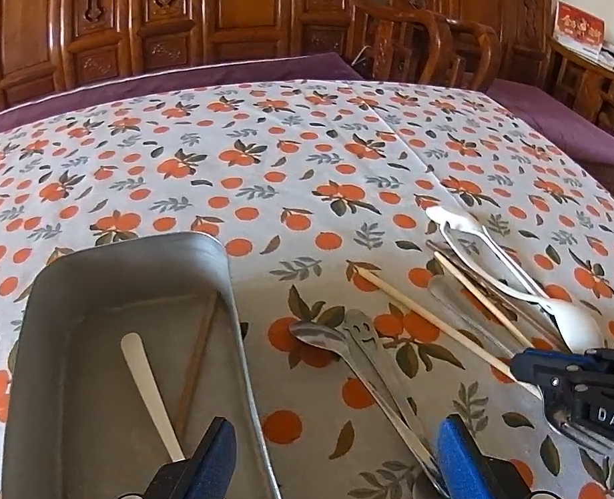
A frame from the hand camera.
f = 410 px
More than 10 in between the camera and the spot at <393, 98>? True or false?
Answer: true
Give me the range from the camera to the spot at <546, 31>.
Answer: 50.7 in
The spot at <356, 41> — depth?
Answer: 46.3 in
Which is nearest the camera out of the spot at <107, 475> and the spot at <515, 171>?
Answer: the spot at <107, 475>
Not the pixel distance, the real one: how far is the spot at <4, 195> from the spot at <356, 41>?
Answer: 43.3 in
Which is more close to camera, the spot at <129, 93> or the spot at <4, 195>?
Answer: the spot at <4, 195>
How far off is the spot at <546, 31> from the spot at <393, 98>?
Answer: 48.8 in
